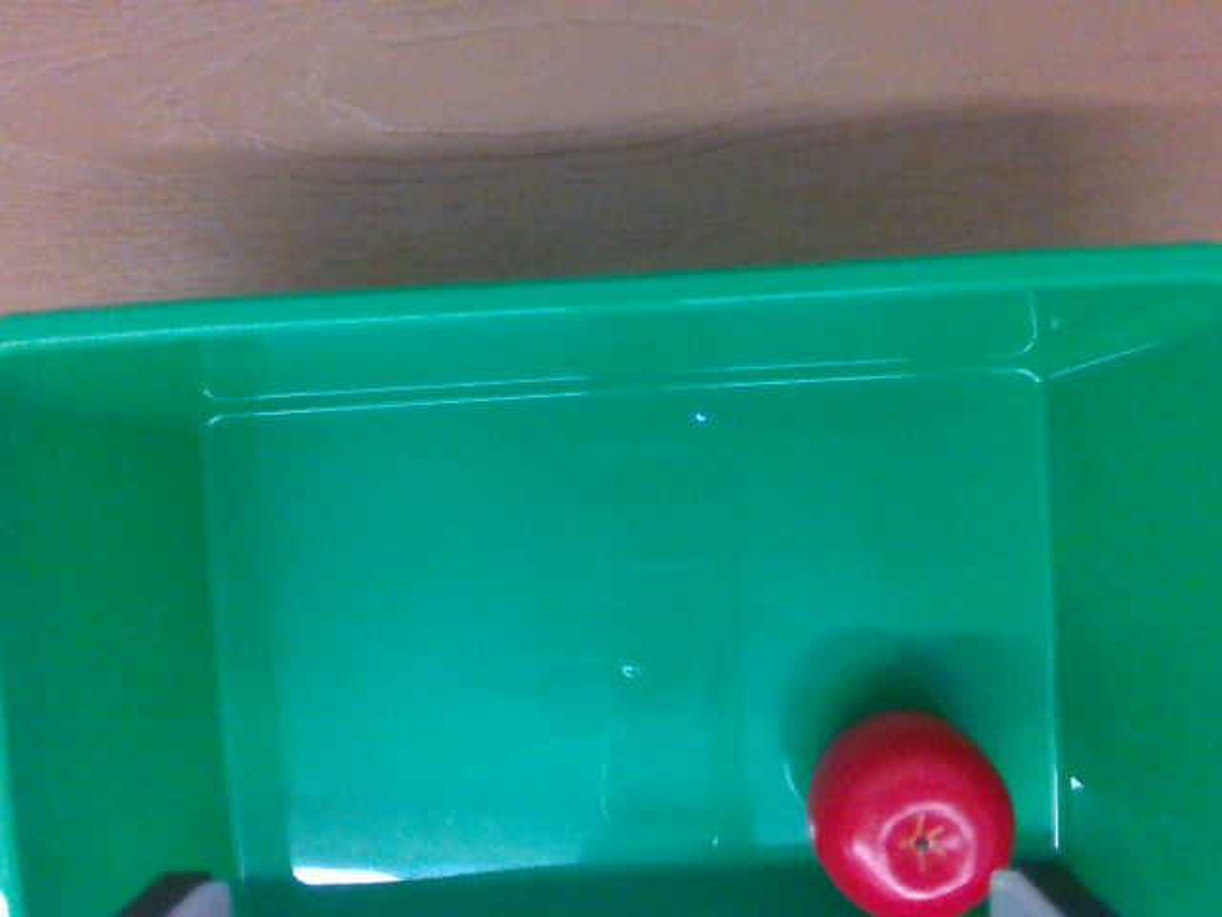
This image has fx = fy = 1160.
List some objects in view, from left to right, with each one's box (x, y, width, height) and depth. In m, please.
- green plastic bin: [0, 246, 1222, 671], 0.480 m
- red tomato: [810, 711, 206, 206], 0.415 m

